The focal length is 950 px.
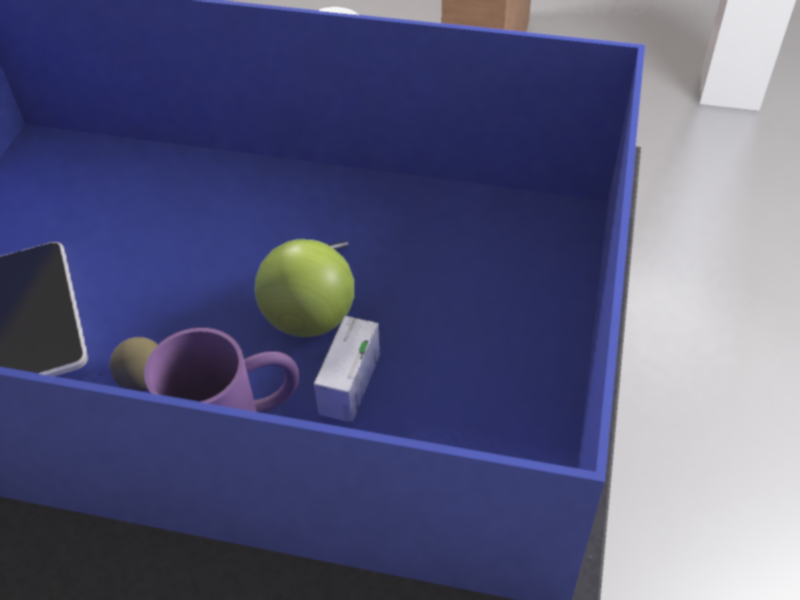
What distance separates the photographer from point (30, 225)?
878mm

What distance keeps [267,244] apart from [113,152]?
0.686 feet

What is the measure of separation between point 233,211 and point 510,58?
11.37 inches

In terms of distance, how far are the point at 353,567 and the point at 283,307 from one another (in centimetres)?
20.3

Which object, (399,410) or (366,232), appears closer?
(399,410)

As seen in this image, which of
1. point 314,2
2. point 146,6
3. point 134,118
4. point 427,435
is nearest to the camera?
point 427,435

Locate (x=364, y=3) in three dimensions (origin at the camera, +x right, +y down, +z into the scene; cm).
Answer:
(-9.5, -79.7, 256.0)

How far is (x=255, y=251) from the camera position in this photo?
2.788 feet

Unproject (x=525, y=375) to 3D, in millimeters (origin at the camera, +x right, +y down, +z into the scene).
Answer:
(99, 60, 755)

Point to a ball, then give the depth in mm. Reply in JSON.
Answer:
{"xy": [131, 363], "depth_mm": 723}

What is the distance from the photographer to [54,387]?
1.829ft

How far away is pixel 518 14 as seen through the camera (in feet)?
6.965

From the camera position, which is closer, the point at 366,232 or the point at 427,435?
the point at 427,435

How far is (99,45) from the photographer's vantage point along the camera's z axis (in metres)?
0.873

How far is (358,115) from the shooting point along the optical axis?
869 mm

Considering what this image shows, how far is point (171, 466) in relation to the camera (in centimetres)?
60.2

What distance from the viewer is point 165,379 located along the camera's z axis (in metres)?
0.688

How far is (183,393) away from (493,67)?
0.367m
